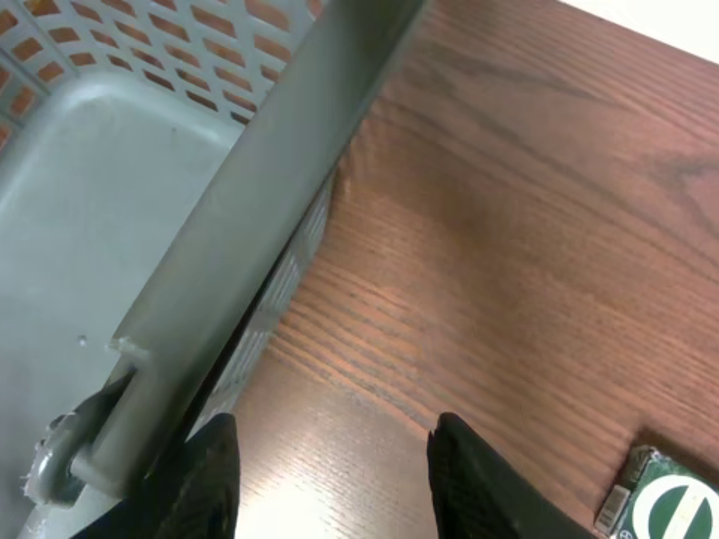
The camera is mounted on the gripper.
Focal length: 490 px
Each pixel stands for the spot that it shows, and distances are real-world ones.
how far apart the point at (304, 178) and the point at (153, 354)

1.7 inches

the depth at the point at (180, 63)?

11.7 inches

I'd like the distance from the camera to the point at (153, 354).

3.4 inches

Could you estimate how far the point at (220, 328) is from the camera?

3.6 inches

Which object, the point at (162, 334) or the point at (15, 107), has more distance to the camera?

the point at (15, 107)

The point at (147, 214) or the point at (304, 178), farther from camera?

the point at (147, 214)

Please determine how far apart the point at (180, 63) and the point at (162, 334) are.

10.4 inches

